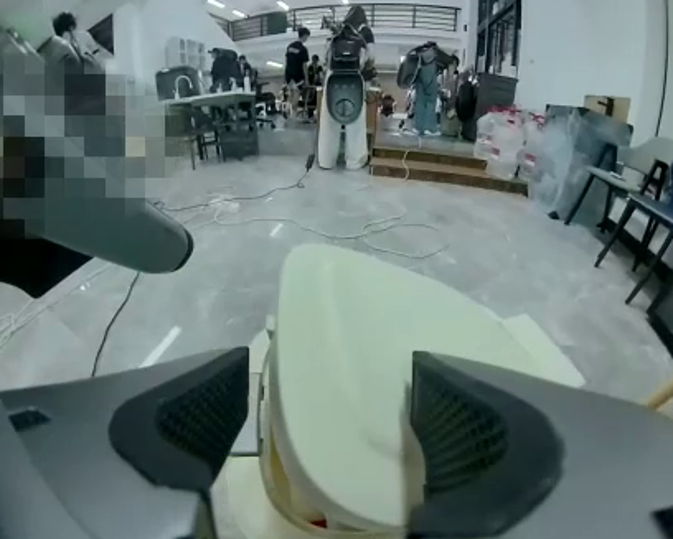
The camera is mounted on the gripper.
The surface at (523, 46) and the surface at (226, 173) are 4.2m apart.
The range from the camera to the surface at (174, 35) is 2.9m.
Looking at the surface at (446, 236) and the surface at (523, 46), what sits nearer the lens is the surface at (446, 236).
The distance from the camera to the surface at (362, 56) comes out to 1.6m.
From where the picture was taken, the surface at (240, 84) is about 2.4m away.
